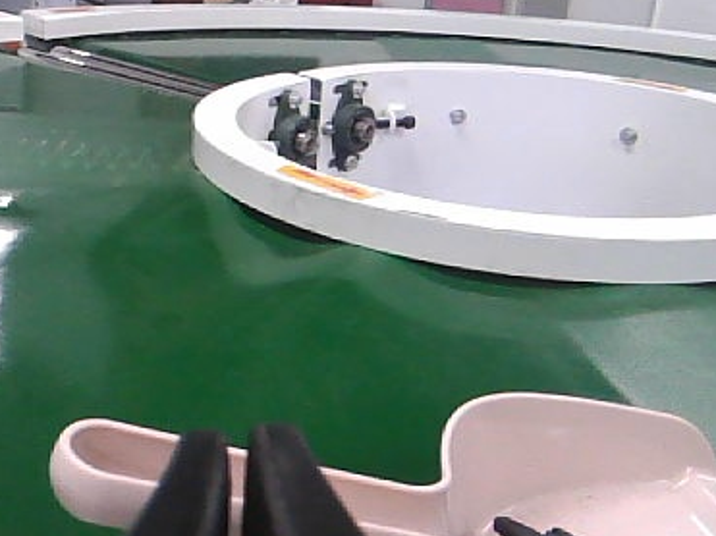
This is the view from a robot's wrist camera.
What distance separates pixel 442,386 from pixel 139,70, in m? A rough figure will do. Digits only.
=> 0.8
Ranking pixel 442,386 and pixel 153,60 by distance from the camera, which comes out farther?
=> pixel 153,60
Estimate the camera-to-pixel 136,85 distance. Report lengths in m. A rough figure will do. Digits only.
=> 1.1
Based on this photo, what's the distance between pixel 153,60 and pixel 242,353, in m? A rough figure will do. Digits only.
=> 0.9
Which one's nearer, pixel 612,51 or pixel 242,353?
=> pixel 242,353
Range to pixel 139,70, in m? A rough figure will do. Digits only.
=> 1.2
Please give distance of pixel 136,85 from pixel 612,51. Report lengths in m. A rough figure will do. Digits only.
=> 0.9
